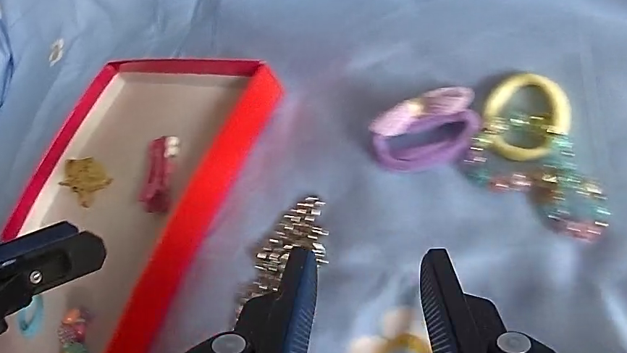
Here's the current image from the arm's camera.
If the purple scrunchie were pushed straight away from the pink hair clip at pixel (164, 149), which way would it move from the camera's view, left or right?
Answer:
right
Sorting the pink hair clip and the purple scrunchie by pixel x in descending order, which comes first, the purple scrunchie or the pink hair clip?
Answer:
the purple scrunchie
